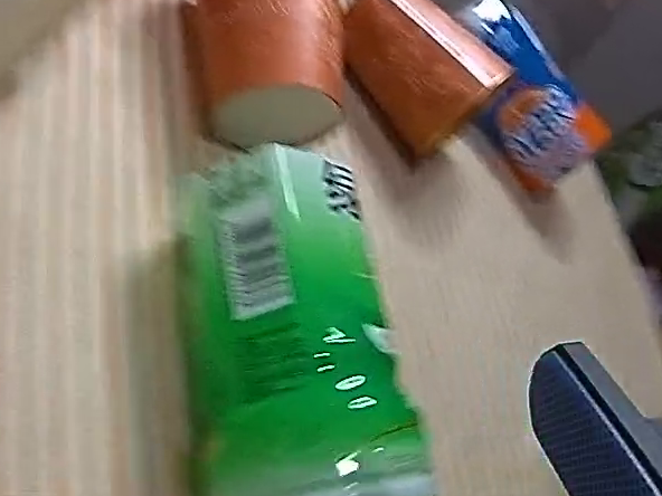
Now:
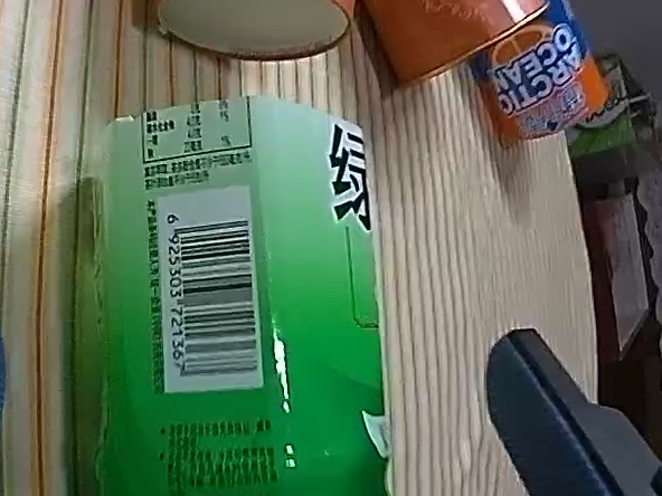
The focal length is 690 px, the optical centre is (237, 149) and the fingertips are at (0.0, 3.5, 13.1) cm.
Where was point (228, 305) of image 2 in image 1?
[266, 262]
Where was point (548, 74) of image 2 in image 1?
[548, 128]
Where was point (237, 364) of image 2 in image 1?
[276, 293]
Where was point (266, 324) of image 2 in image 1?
[292, 271]
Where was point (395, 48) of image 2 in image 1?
[410, 133]
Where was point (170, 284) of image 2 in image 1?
[229, 258]
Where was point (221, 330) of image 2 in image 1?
[264, 276]
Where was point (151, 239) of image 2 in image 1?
[216, 238]
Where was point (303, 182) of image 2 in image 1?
[305, 191]
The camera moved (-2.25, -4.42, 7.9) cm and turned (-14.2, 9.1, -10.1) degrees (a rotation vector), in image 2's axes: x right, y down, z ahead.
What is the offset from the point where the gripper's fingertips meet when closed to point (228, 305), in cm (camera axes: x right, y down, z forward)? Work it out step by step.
In image 1: (266, 262)
Lens distortion: small
With the camera's turn undone = (266, 262) rotated by (14.2, -9.1, 10.1) degrees = (151, 84)
Parallax in y = 84 - 305 = -221 px
Pixels from centre = 84 - 149 = -65 px
Depth = (focal length * move down - pixels from centre * move ahead) / parallax = (690 * (-4.42) - (-65) * 7.9) / (-221) = (-3049.8 - (-513.5)) / (-221) = -2536.3 / (-221) = 11.5 cm
Right of the camera = (x - centre x) * depth / focal length = (228 - 237) * 11.5 / 690 = -0.1 cm
Down from the camera = (y - centre y) * depth / focal length = (305 - 149) * 11.5 / 690 = 2.6 cm
From the fingertips = (right, down, depth) - fingertips = (-0.1, 2.6, 11.5) - (0.0, 3.5, 13.1) = (-0.1, -0.9, -1.6) cm
Would the fingertips close on that exact spot? maybe
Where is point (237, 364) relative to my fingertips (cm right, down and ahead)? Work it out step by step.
In image 1: (276, 293)
Lens distortion: small
With the camera's turn undone = (276, 293) rotated by (14.2, -9.1, 10.1) degrees = (156, 116)
Parallax in y = 116 - 364 = -248 px
Pixels from centre = 116 - 149 = -33 px
Depth = (focal length * move down - pixels from centre * move ahead) / parallax = (690 * (-4.42) - (-33) * 7.9) / (-248) = (-3049.8 - (-260.7)) / (-248) = -2789.1 / (-248) = 11.2 cm
Right of the camera = (x - centre x) * depth / focal length = (237 - 237) * 11.2 / 690 = 0.0 cm
Down from the camera = (y - centre y) * depth / focal length = (364 - 149) * 11.2 / 690 = 3.5 cm
From the fingertips = (right, down, depth) - fingertips = (0.0, 3.5, 11.2) - (0.0, 3.5, 13.1) = (0.0, 0.0, -1.9) cm
Would the fingertips close on that exact spot? yes
